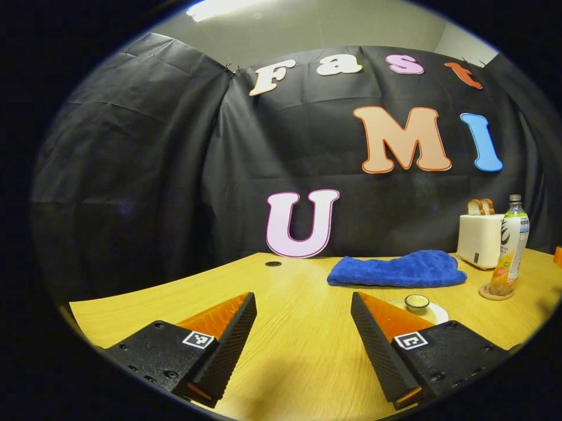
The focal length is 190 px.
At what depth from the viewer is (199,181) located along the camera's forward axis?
43.33 inches

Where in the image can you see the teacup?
(417,303)

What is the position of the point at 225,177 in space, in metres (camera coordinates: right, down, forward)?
(-0.341, -0.224, 1.081)

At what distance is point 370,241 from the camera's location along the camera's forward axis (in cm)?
74.4

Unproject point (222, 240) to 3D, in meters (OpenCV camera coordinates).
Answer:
(-0.351, 0.195, 1.057)

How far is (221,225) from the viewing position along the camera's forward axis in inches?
41.72

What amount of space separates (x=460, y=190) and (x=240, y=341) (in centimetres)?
94.3

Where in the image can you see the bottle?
[510,245]

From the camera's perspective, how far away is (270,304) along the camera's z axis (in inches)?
13.74

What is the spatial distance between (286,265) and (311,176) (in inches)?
19.28

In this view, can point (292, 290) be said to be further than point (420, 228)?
No

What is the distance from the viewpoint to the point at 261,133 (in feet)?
3.41

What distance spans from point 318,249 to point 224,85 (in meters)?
1.54

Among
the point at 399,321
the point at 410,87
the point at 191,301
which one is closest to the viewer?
the point at 399,321

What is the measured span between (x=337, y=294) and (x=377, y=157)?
0.65 m

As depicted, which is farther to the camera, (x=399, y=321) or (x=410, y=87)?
(x=410, y=87)

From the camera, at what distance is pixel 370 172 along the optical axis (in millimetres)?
724

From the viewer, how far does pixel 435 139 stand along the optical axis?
563mm

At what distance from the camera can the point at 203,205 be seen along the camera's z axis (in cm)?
109.3
